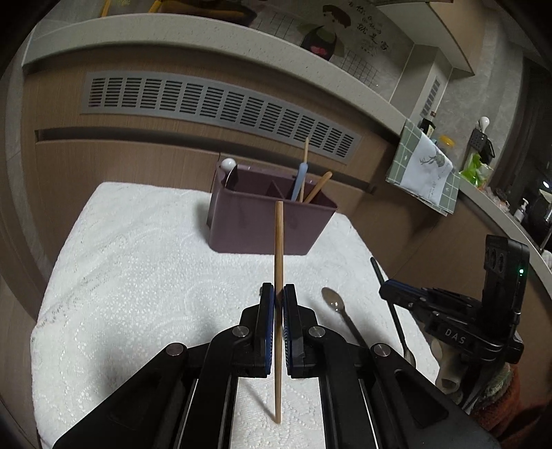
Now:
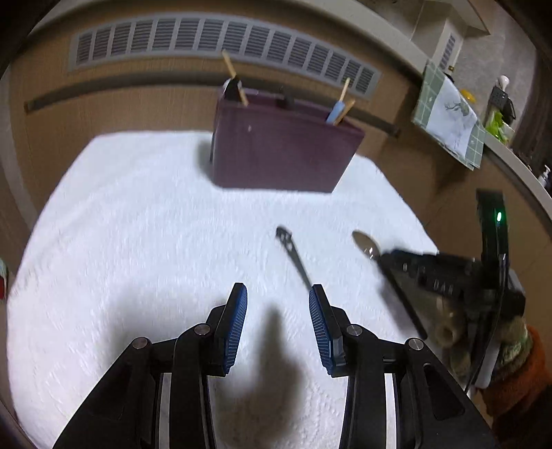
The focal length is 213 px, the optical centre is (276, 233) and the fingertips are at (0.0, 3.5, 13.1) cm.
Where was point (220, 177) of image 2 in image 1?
[216, 244]
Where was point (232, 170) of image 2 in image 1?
[226, 240]
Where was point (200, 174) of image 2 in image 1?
[200, 238]
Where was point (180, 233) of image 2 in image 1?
[186, 289]
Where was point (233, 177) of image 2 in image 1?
[227, 244]
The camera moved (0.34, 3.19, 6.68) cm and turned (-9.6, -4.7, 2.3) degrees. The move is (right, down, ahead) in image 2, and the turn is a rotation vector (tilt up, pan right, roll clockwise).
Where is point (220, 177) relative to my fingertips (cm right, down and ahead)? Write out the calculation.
Match in image 1: (216, 244)
Lens distortion: too large to triangulate
Estimated depth ≈ 23.4 cm
Right of the camera ≈ -6.5 cm
Down from the camera ≈ -6.5 cm
Offset = (right, down, depth) - fingertips = (-6.5, -6.5, 23.4) - (0.0, 3.5, 13.1) = (-6.5, -10.0, 10.3) cm
Would the fingertips close on that exact spot? no
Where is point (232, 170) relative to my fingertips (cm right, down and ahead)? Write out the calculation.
Match in image 1: (226, 240)
Lens distortion: too large to triangulate
Estimated depth ≈ 23.0 cm
Right of the camera ≈ -5.1 cm
Down from the camera ≈ -7.2 cm
Offset = (right, down, depth) - fingertips = (-5.1, -7.2, 23.0) - (0.0, 3.5, 13.1) = (-5.1, -10.7, 9.9) cm
Would the fingertips close on that exact spot? no
